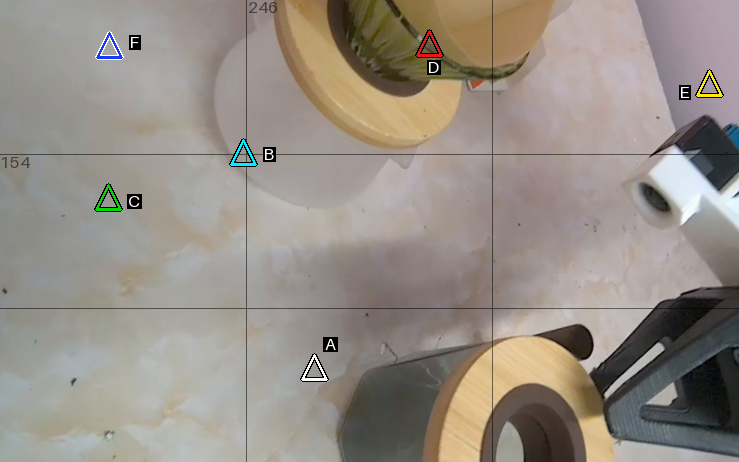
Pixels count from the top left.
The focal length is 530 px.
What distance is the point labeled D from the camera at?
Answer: Approximately 19.7 cm
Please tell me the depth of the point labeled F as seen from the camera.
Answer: Approximately 29.1 cm
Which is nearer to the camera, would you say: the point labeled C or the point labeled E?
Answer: The point labeled C
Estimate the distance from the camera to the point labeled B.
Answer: Approximately 28.8 cm
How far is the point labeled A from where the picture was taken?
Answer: Approximately 30.0 cm
